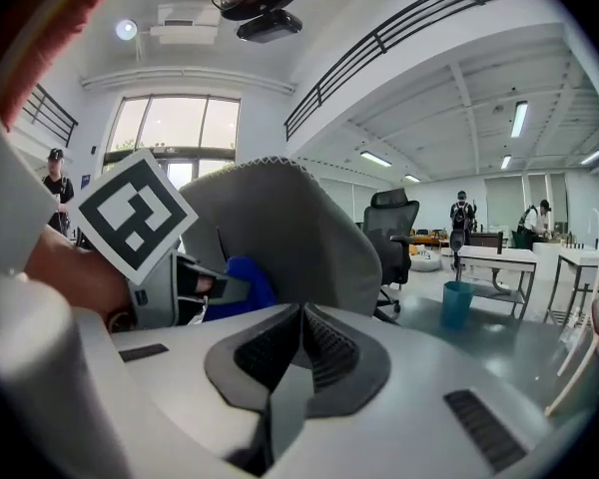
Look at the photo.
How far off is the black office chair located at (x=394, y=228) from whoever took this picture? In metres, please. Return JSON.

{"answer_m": 1.2}

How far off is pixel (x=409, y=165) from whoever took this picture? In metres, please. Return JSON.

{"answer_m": 3.9}

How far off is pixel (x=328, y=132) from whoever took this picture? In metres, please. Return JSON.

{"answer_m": 2.4}

